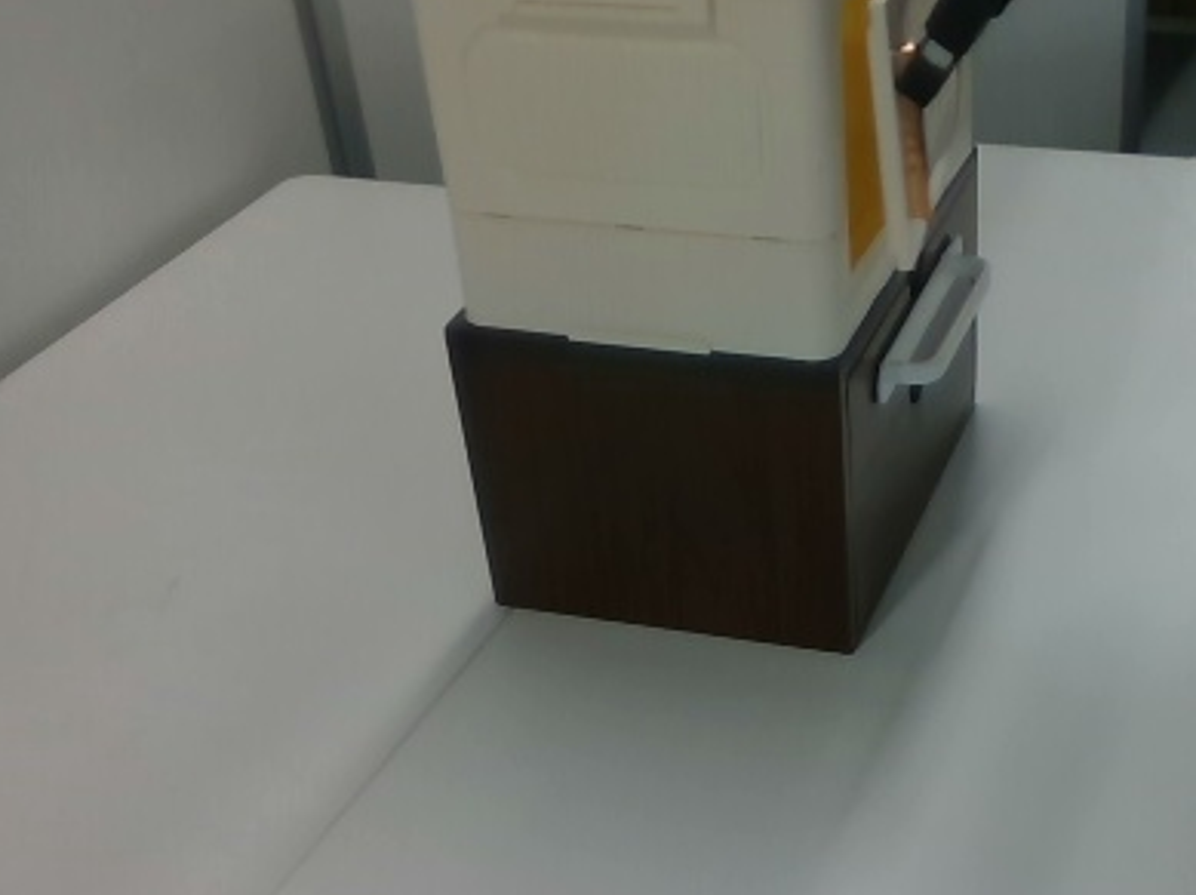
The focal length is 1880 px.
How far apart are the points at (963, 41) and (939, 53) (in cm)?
3.5
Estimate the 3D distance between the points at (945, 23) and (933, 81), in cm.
4.6
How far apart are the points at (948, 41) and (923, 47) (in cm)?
2.2
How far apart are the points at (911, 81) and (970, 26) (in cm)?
6.0
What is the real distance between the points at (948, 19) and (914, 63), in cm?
3.8
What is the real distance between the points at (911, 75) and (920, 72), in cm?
0.5
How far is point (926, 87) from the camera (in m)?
1.026
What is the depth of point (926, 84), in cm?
102.5
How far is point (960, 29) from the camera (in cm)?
99.0
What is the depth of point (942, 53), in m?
1.014
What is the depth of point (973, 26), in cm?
97.4
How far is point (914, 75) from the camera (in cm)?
102.6
